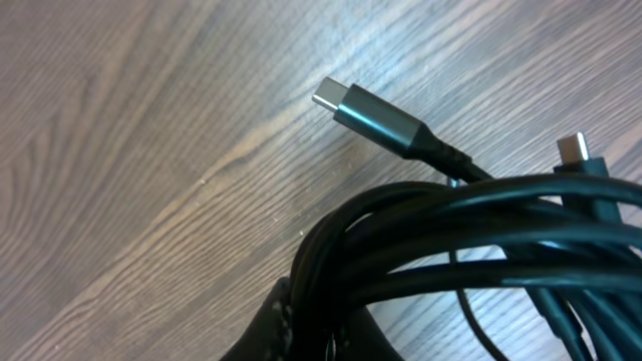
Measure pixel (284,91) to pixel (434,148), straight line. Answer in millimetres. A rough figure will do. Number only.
138
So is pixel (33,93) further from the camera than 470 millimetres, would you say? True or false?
false
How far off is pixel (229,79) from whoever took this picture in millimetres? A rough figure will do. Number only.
241
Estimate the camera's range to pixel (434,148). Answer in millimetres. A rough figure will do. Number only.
131
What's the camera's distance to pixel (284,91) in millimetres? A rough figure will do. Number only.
237
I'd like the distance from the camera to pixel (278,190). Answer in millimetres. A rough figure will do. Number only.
251
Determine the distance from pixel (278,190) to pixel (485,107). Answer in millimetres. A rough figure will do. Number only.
157
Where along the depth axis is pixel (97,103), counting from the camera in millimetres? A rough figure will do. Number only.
260
